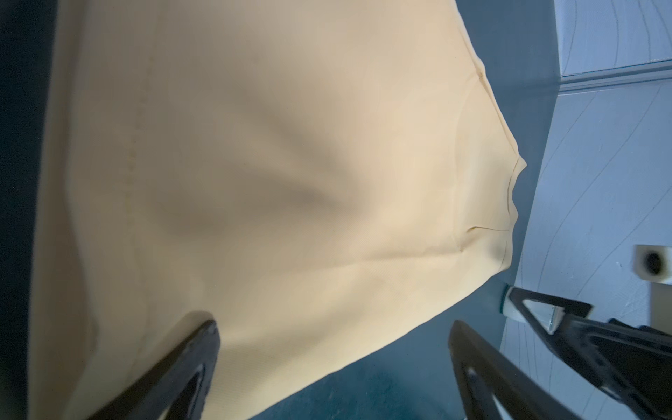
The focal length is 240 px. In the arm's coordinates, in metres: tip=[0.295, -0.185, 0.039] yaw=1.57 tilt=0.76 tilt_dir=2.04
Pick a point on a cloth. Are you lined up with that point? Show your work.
Cloth: at (283, 163)
Where the gripper would land, going straight down: (296, 311)
Offset right in the picture ≈ -0.002 m
Offset up in the picture ≈ 0.065 m
Picture right, in the arm's axes = (cos(yaw), sin(yaw)) = (cos(1.57), sin(1.57)) = (0.001, 1.000)
Picture up, in the arm's axes = (-sin(yaw), cos(yaw)) = (-1.000, 0.001)
Move = offset right × picture right + offset up × picture up = -0.002 × (0.001, 1.000) + 0.065 × (-1.000, 0.001) = (-0.065, -0.002) m
Target = tip + move = (0.295, -0.185) + (-0.065, -0.002) = (0.230, -0.187) m
Distance to move = √((-0.065)² + (-0.002)²) = 0.065 m
Lined up (within 0.02 m)? 0.065 ≥ 0.02, so no
